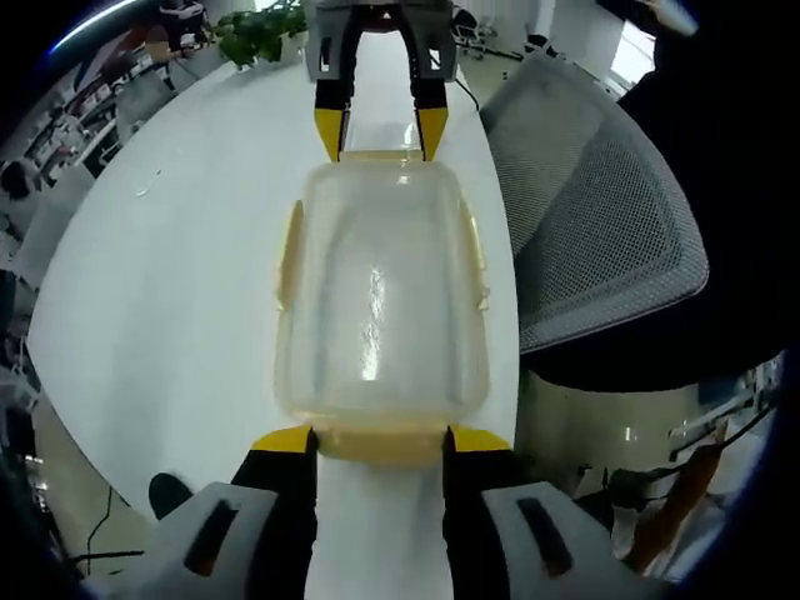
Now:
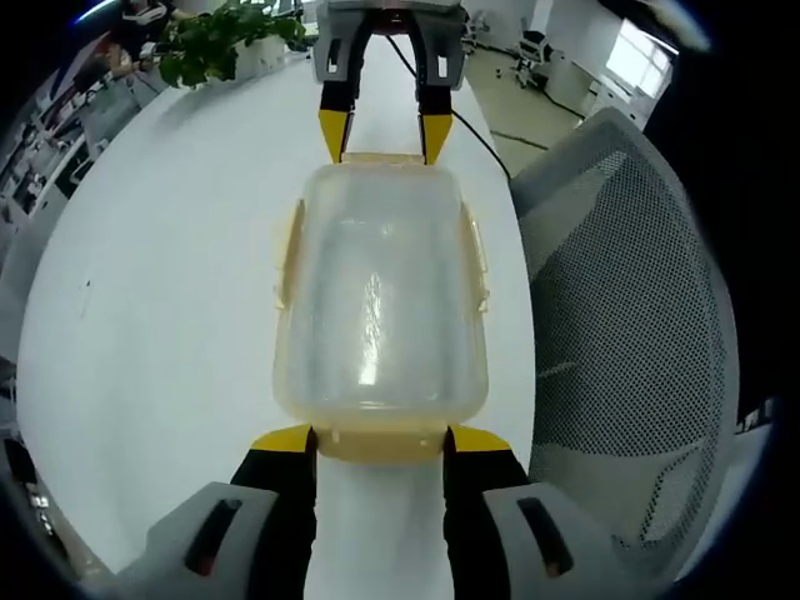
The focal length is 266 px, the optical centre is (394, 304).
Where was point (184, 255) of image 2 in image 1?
[255, 140]
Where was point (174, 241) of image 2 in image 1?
[245, 137]
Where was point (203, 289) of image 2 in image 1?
[271, 149]
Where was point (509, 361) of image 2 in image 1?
[476, 169]
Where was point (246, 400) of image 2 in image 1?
[296, 187]
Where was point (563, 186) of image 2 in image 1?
[515, 104]
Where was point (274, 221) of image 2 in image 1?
hidden
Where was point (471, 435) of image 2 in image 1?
on the gripper
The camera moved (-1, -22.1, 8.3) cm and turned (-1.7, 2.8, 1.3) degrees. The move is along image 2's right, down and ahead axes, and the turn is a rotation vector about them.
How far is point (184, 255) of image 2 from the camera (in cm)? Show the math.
In image 1: (255, 140)
Lens distortion: too large to triangulate
Depth by eye ≈ 23.0 cm
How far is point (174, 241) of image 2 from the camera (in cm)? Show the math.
In image 1: (245, 137)
Lens distortion: too large to triangulate
Depth by eye ≈ 23.8 cm
